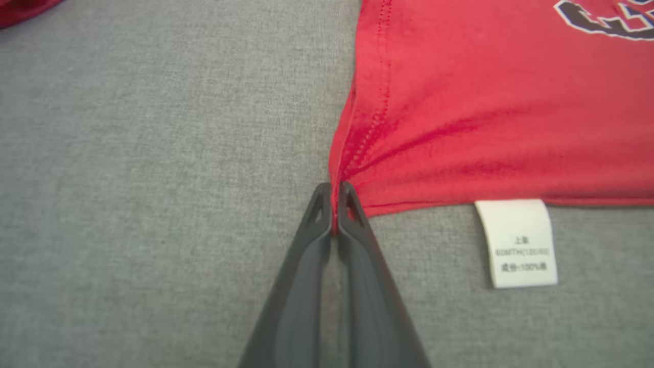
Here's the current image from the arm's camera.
distance camera to the spot at (108,31)	5.5 in
distance camera to the spot at (294,19)	5.8 in
the white care label at (516,243) distance from lens	3.6 in
estimated depth of the spot at (134,309)	3.2 in
